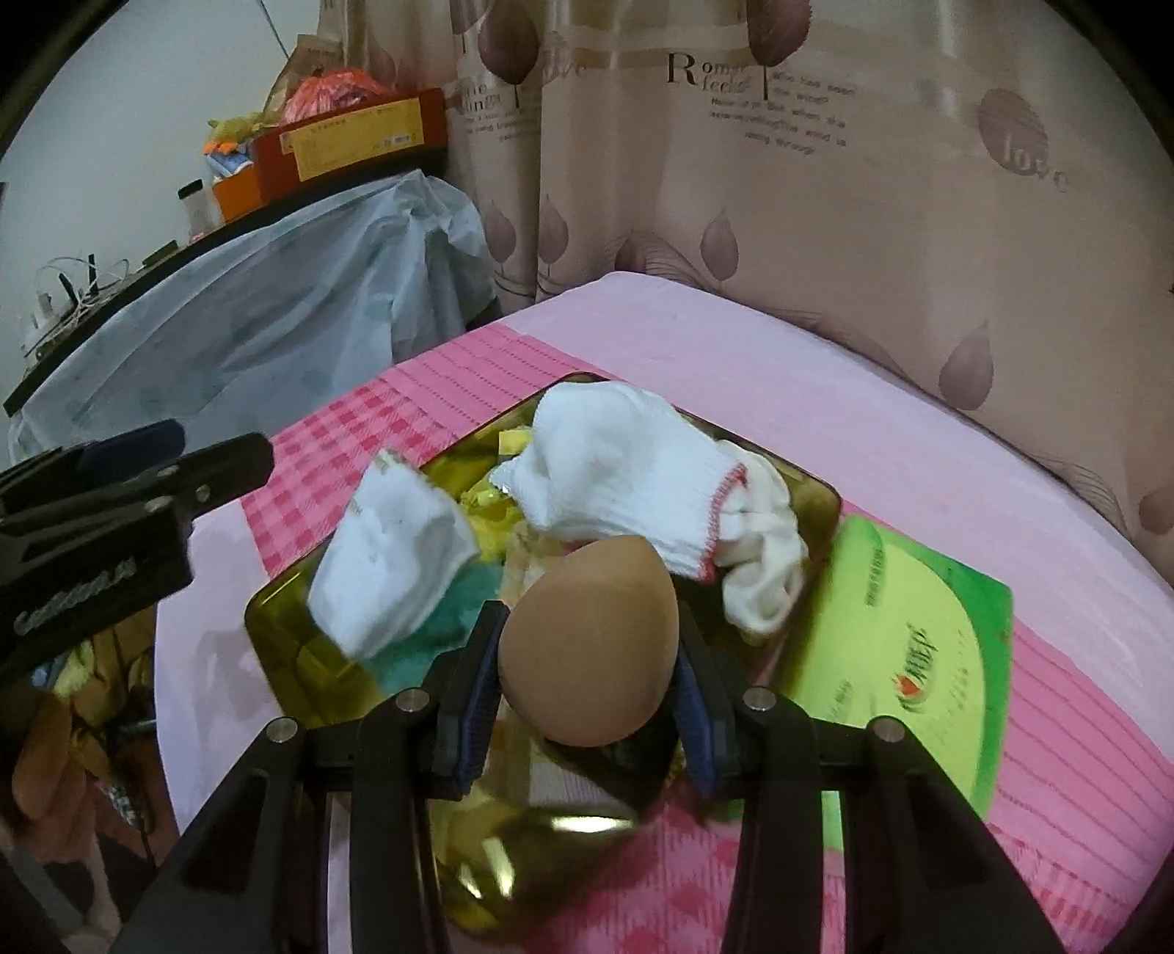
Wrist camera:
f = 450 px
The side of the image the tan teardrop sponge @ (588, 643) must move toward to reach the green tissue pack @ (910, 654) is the right.
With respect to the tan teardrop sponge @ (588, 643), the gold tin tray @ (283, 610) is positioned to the left in the frame.
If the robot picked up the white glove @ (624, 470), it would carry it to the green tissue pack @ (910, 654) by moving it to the right in the frame.
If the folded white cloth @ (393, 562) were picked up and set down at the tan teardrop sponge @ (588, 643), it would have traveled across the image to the right.
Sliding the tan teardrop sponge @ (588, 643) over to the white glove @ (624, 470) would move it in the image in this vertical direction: up.
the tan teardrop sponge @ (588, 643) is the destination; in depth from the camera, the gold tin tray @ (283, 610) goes closer
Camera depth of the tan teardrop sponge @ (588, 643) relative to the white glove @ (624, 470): closer.
